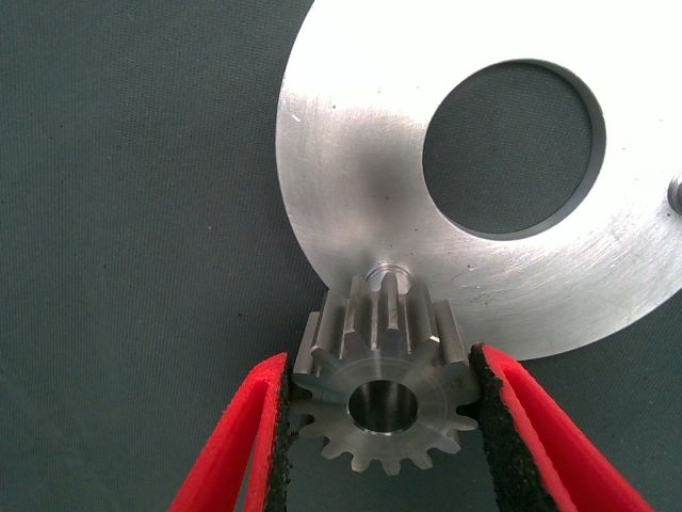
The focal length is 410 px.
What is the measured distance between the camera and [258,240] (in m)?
0.138

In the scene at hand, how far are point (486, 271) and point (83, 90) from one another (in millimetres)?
138

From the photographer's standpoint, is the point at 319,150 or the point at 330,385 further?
the point at 319,150

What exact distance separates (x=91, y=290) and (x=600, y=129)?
0.580 feet

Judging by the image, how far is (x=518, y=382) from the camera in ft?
0.261

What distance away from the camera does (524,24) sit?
0.340 ft

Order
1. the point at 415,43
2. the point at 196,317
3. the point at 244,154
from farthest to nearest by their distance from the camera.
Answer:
the point at 196,317 → the point at 244,154 → the point at 415,43

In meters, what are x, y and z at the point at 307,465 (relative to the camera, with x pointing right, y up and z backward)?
(-0.015, -0.084, -0.171)

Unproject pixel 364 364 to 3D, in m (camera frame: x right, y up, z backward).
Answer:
(0.004, -0.021, -0.085)

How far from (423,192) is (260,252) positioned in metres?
0.057

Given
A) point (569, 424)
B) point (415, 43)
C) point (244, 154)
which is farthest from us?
point (244, 154)

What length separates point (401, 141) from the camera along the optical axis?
0.118 m

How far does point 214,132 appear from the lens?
0.127m

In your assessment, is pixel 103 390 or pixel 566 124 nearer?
pixel 566 124

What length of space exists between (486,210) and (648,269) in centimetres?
5.2

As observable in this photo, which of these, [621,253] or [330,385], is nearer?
[330,385]

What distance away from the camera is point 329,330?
90mm

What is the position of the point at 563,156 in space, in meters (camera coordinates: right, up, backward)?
(0.064, 0.032, -0.120)

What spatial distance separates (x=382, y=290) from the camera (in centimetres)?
9.9

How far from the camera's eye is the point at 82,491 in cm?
19.0

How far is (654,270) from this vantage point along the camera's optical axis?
124mm

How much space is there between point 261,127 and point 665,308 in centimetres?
14.2

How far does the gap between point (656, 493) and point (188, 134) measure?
21.8cm
